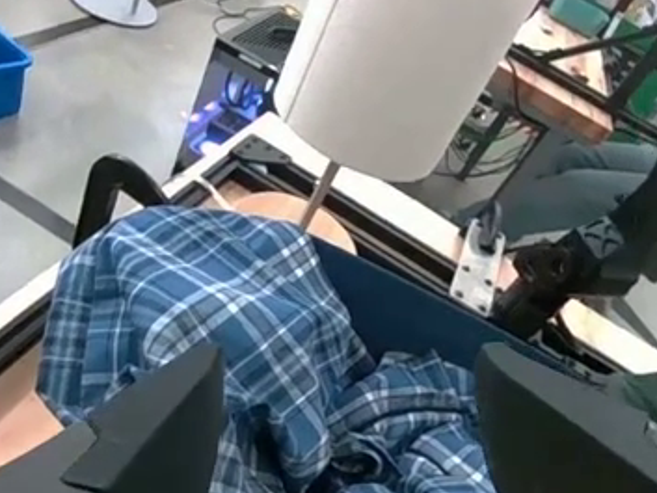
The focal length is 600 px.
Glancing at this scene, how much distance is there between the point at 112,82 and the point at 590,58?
1.829m

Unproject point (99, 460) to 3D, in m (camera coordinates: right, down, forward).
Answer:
(-0.024, 0.023, 0.062)

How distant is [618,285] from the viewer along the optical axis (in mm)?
595

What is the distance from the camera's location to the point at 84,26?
9.082ft

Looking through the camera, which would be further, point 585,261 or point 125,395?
point 585,261

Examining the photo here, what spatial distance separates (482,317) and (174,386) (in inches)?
24.52

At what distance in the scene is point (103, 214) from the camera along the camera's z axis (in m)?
0.600

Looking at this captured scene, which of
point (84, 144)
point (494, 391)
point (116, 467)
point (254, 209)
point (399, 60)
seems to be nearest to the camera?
point (116, 467)

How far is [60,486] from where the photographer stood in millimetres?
57

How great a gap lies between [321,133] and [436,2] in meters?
0.126

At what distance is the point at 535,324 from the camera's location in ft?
2.169

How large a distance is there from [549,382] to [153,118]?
8.370ft

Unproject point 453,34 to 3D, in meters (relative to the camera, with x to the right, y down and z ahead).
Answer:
(0.089, -0.152, 0.442)

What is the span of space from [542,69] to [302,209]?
1.184 m

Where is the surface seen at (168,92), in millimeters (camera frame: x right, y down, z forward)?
(-707, -679, 2650)

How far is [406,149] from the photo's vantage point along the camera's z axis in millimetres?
491

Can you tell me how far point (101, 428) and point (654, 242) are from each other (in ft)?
1.965

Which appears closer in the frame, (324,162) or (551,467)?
(551,467)

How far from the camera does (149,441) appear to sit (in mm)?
67

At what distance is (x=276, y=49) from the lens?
1.991 m

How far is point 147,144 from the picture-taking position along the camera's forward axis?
2315 mm

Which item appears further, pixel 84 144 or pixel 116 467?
pixel 84 144

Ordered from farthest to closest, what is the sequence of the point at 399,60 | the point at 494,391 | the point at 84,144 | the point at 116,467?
the point at 84,144, the point at 399,60, the point at 494,391, the point at 116,467
